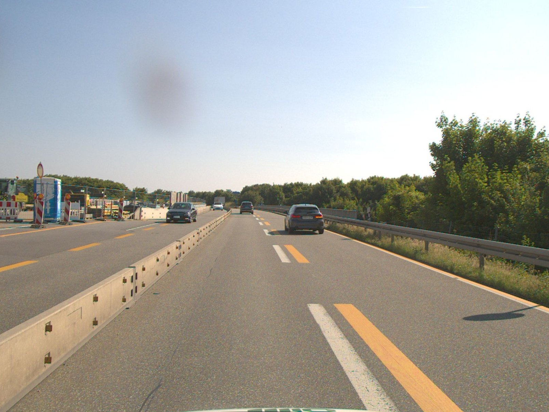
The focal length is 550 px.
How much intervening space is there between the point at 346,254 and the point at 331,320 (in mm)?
9656

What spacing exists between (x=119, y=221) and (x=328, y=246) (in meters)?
20.7

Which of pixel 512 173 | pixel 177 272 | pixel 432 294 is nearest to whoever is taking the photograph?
pixel 432 294

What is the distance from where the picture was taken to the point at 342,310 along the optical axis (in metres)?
8.22

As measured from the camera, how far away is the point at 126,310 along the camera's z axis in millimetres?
7769

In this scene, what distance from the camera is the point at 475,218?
22.7 metres

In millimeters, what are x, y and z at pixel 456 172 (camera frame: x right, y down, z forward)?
(8092, -1400, 24787)

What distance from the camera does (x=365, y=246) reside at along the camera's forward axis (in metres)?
20.0

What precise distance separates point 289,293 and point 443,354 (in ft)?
13.5

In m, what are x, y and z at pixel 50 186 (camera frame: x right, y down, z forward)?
(-11.86, -0.97, 29.12)

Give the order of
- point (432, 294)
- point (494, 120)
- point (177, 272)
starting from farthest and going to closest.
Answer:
point (494, 120), point (177, 272), point (432, 294)

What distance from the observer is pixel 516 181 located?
68.2 feet

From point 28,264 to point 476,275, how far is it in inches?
409

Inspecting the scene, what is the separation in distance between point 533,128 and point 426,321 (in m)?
22.4

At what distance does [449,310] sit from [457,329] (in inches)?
50.7

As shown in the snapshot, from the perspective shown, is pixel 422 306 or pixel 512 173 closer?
pixel 422 306

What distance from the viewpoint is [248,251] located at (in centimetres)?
1804

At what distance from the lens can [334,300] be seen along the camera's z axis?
8970 millimetres

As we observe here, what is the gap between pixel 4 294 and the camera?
9009mm

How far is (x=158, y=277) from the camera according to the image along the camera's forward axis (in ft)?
35.1

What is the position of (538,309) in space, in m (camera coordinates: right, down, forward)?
(4.02, 1.50, 8.53)

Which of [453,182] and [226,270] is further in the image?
[453,182]

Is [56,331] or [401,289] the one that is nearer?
[56,331]
